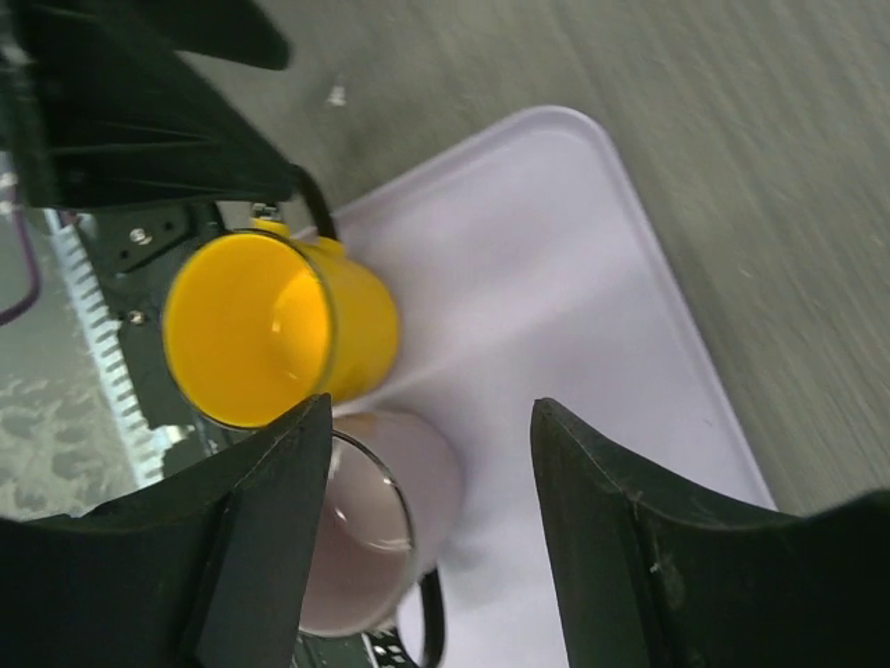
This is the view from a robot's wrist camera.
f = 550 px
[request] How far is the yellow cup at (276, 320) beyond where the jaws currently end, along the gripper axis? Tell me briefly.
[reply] The yellow cup at (276, 320) is 12.5 centimeters ahead.
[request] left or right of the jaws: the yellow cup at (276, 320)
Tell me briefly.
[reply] I'm going with left.
